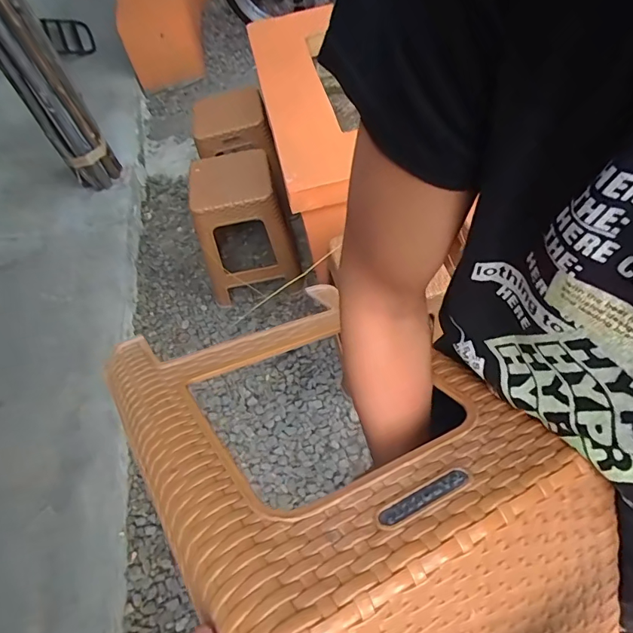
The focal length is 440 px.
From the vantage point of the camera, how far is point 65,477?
4.702 feet

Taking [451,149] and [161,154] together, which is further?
[161,154]

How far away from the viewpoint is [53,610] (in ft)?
4.02

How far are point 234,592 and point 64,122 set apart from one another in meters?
1.94

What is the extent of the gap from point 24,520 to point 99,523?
8.49 inches

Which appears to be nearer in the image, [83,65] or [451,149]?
[451,149]

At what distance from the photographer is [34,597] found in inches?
48.39

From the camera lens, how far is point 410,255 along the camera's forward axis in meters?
0.29

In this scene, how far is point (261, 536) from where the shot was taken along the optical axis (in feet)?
0.90

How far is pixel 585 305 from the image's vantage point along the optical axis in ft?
0.71

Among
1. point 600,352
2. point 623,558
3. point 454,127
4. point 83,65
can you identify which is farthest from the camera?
point 83,65

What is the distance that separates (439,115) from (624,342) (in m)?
0.14

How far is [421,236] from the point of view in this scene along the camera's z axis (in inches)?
10.76

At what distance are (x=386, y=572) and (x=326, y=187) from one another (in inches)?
43.56

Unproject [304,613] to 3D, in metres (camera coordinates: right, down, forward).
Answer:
(-0.006, 0.152, 0.226)

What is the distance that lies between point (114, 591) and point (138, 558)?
9.4 cm

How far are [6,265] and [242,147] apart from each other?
1.01 metres

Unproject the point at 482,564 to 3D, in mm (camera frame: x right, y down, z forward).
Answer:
(99, 147, 263)

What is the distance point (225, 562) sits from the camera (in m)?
0.27

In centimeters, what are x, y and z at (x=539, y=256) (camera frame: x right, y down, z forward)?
(11.5, -3.1, 22.8)

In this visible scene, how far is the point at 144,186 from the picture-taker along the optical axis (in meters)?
2.16

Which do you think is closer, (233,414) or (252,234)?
(233,414)

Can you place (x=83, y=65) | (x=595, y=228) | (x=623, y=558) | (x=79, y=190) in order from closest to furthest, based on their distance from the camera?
(x=595, y=228) → (x=623, y=558) → (x=79, y=190) → (x=83, y=65)
